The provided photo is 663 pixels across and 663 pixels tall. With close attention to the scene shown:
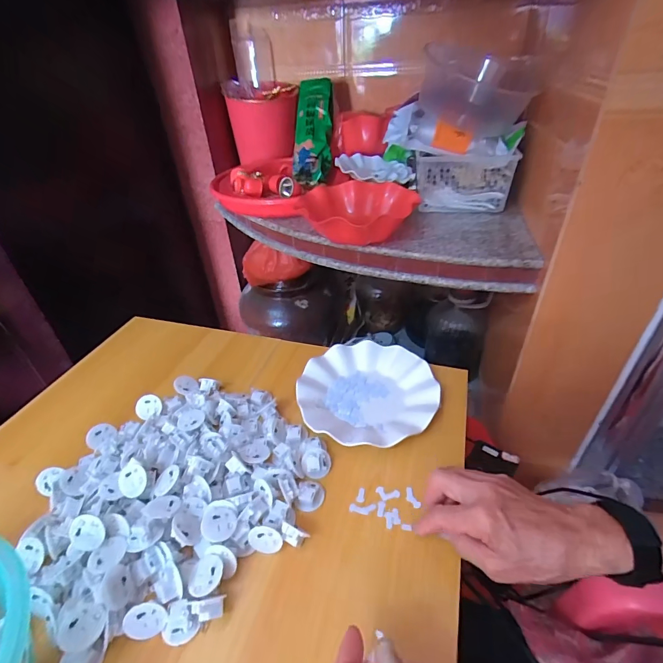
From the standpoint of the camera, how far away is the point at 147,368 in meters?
0.611

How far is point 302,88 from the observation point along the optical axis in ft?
3.250

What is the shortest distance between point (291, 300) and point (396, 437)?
2.296ft

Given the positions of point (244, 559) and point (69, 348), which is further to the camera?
point (69, 348)

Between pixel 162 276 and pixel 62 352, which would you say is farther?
pixel 162 276

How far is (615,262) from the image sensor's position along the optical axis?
588 mm

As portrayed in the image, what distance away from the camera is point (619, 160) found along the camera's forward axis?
19.11 inches

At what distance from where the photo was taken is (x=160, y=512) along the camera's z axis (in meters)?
0.371

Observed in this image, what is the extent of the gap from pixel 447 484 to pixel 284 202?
0.651 m

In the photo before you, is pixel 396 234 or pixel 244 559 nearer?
pixel 244 559

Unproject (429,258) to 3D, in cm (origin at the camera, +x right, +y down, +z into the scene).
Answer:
(17.3, -12.8, 68.3)

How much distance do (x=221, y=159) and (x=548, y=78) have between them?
0.779m

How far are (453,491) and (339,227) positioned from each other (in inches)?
18.63

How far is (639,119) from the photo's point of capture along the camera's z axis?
1.492ft

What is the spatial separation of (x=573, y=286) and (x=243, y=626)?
644mm

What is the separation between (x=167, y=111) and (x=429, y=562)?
1.119 meters

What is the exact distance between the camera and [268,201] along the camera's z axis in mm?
817

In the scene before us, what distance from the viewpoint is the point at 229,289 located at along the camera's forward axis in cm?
130.3

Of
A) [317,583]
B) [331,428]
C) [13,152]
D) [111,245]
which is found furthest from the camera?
[111,245]

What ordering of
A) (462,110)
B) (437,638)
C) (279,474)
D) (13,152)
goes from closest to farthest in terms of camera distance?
(437,638), (279,474), (462,110), (13,152)

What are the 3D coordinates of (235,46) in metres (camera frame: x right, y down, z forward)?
(-0.252, -0.745, 1.010)

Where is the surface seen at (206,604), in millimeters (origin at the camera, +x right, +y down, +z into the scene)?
(-103, 224, 317)

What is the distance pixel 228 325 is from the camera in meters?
1.341
